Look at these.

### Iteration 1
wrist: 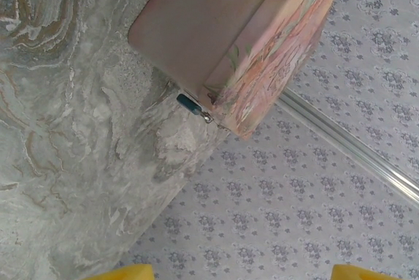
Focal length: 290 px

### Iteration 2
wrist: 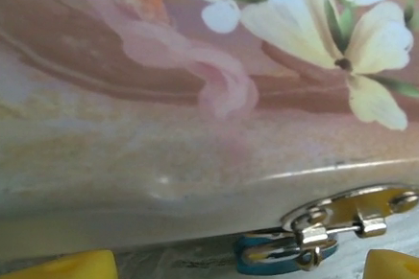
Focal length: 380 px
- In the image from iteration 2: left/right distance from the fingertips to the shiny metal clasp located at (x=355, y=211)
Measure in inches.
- Estimate: 1.0 in right.
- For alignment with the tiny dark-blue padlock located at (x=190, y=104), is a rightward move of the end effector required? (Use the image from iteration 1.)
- No.
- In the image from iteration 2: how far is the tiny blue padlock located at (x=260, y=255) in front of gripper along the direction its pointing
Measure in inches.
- Approx. 0.5 in.
